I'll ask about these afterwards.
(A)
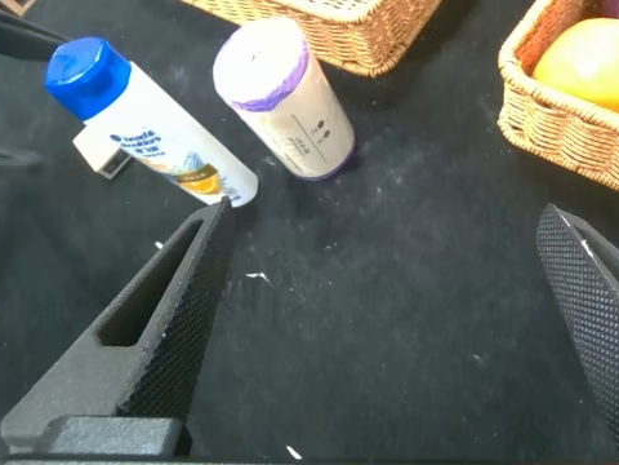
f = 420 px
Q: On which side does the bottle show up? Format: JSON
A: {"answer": "left"}
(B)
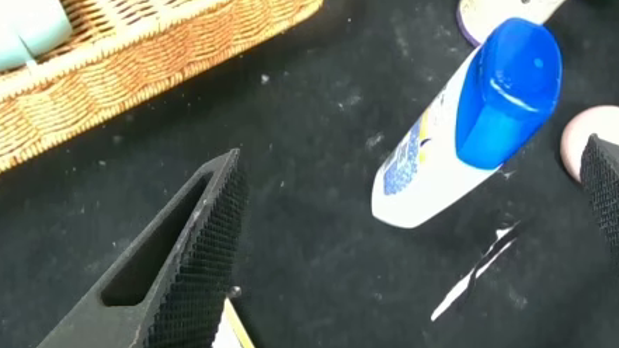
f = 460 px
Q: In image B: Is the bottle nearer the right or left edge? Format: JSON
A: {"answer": "right"}
